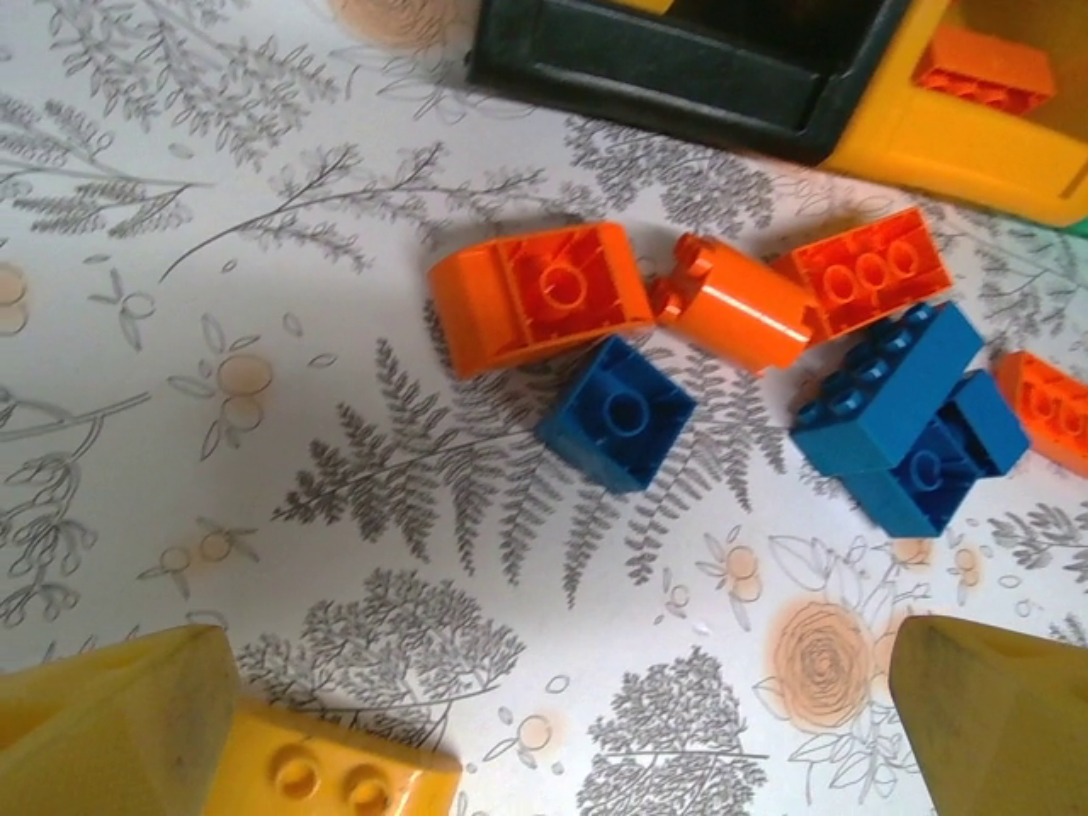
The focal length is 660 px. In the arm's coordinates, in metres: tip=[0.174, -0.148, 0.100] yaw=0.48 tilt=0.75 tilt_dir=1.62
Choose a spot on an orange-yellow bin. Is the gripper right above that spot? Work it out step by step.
Orange-yellow bin: pixel (969, 153)
Spot straight below the gripper: (436, 608)
Gap right in the picture ≈ 0.170 m
Gap up in the picture ≈ 0.146 m
Picture right, in the arm's axes = (cos(yaw), sin(yaw)) = (cos(0.48), sin(0.48)) = (0.887, 0.462)
Picture up, in the arm's axes = (-sin(yaw), cos(yaw)) = (-0.462, 0.887)
Move = gap right × picture right + gap up × picture up = 0.170 × (0.887, 0.462) + 0.146 × (-0.462, 0.887) = (0.083, 0.208) m
Goal = tip + move = (0.174, -0.148) + (0.083, 0.208) = (0.257, 0.060) m
Distance to move = √(0.083² + 0.208²) = 0.224 m
Lined up (within 0.02 m)? 0.224 ≥ 0.02, so no
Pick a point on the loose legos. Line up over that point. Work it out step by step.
Loose legos: pixel (616, 412)
Spot straight below the gripper: (436, 608)
Gap right in the picture ≈ 0.046 m
Gap up in the picture ≈ 0.053 m
Picture right, in the arm's axes = (cos(yaw), sin(yaw)) = (cos(0.48), sin(0.48)) = (0.887, 0.462)
Picture up, in the arm's axes = (-sin(yaw), cos(yaw)) = (-0.462, 0.887)
Move = gap right × picture right + gap up × picture up = 0.046 × (0.887, 0.462) + 0.053 × (-0.462, 0.887) = (0.016, 0.068) m
Goal = tip + move = (0.174, -0.148) + (0.016, 0.068) = (0.190, -0.080) m
Distance to move = √(0.016² + 0.068²) = 0.070 m
Lined up before the move (within 0.02 m)? 0.070 ≥ 0.02, so no
